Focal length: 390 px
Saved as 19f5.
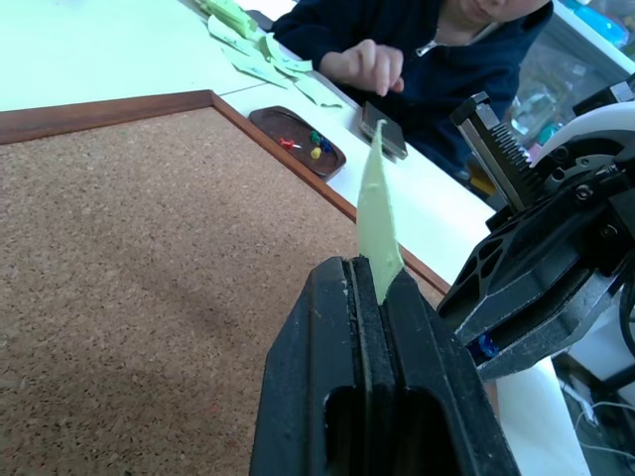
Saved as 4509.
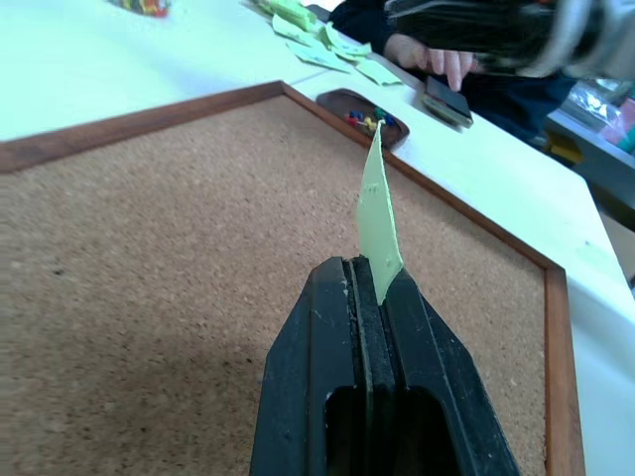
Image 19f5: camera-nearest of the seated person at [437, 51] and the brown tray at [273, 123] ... the brown tray
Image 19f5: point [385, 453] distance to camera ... 6.1cm
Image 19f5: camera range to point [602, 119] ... 15.0cm
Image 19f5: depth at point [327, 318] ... 6.6cm
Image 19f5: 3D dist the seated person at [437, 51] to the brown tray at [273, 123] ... 46.1cm
